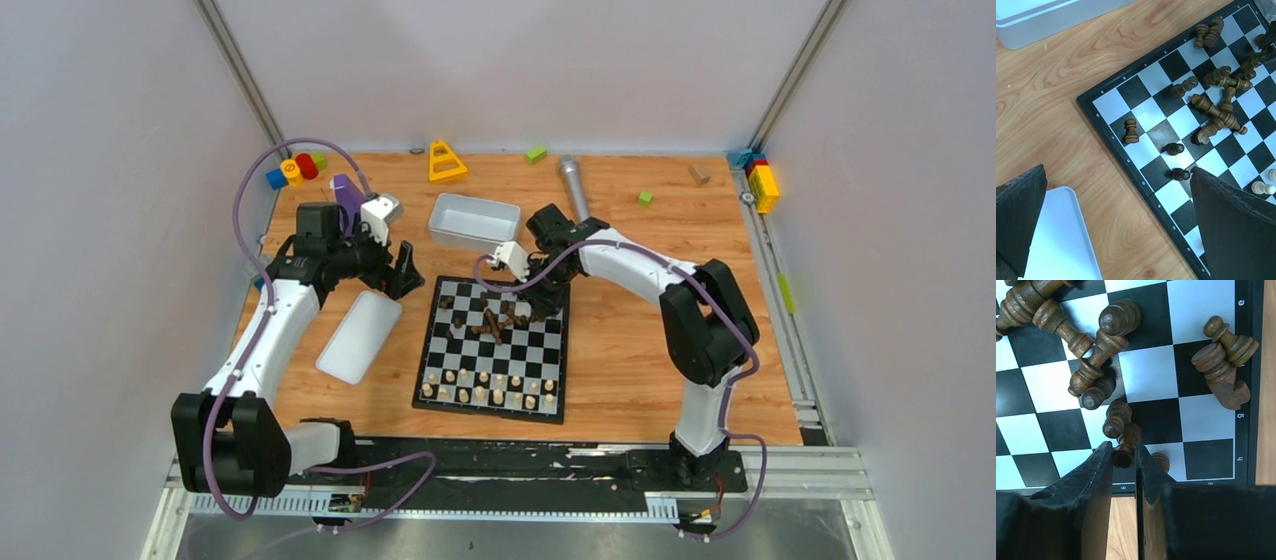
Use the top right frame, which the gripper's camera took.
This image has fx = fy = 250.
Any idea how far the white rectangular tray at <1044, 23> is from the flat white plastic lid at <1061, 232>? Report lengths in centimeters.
About 23.4 centimeters, straight-line.
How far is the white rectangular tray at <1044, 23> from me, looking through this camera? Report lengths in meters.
0.268 meters or so.
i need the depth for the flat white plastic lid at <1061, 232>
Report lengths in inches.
11.1 inches, roughly.
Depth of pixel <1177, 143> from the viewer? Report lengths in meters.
0.310 meters.
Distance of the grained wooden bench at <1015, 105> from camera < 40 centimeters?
yes
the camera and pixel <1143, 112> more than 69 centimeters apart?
no
